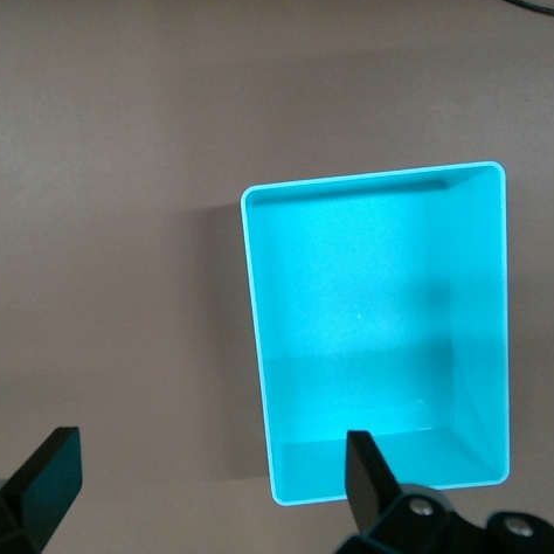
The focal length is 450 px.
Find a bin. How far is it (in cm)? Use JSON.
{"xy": [383, 332], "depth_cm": 52.5}
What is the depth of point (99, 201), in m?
0.508
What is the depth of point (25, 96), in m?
0.493
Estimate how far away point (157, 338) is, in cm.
52.9
